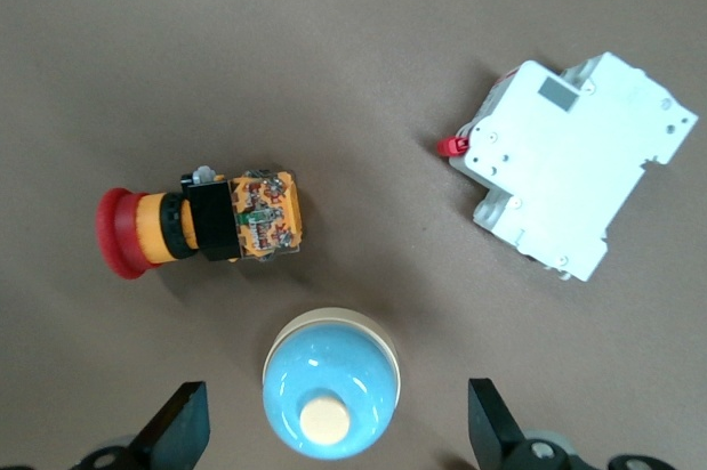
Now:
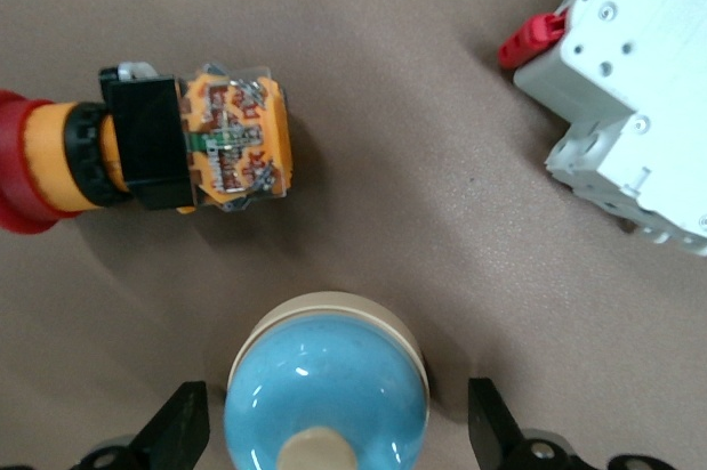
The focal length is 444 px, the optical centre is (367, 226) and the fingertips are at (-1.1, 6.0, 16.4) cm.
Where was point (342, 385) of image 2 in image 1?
[340, 369]
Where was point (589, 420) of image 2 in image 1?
[514, 389]
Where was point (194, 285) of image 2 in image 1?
[237, 307]
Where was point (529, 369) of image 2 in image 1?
[470, 355]
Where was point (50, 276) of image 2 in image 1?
[137, 304]
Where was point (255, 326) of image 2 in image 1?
[279, 333]
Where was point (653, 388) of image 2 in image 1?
[557, 365]
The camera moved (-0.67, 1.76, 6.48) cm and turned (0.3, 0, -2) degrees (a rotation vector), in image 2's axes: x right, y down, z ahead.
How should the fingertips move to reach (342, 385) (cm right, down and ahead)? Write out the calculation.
Same point in image 1: (340, 369)
Lens distortion: small
Without the rotation = (340, 369) rotated by (-0.3, 0, 2) degrees = (335, 371)
Disparity in y = 371 − 385 = -14 px
Pixels from centre = 371 − 226 = 145 px
Depth = (focal length × move down − pixels from centre × move ahead) ÷ disparity = (444 × 1.76 − 145 × 6.48) ÷ (-14) = (781.44 − 939.6) ÷ (-14) = -158.16 ÷ (-14) = 11.3 cm
Right of the camera = (x − centre x) × depth ÷ focal length = (342 − 367) × 11.3 ÷ 444 = -0.6 cm
Down from the camera = (y − centre y) × depth ÷ focal length = (385 − 226) × 11.3 ÷ 444 = 4.0 cm
Offset = (right, down, depth) − fingertips = (-0.6, 4.0, 11.3) − (-1.1, 6.0, 16.4) = (0.5, -2.0, -5.1) cm
If I closed now, would that point be between the fingertips? no
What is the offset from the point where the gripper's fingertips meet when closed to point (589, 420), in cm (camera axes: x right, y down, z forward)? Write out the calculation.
Same point in image 1: (514, 389)
Lens distortion: small
Without the rotation = (514, 389) rotated by (-0.3, 0, 2) degrees = (508, 397)
Disparity in x = 508 − 589 = -81 px
Pixels from centre = 508 − 367 = 141 px
Depth = (focal length × move right − pixels from centre × move ahead) ÷ disparity = (444 × (-0.67) − 141 × 6.48) ÷ (-81) = (-297.48 − 913.68) ÷ (-81) = -1211.16 ÷ (-81) = 15.0 cm
Right of the camera ≈ 7.7 cm
Down from the camera ≈ 6.6 cm
Offset = (right, down, depth) − fingertips = (7.7, 6.6, 15.0) − (-1.1, 6.0, 16.4) = (8.8, 0.6, -1.4) cm
If I closed now, would that point be between the fingertips? no
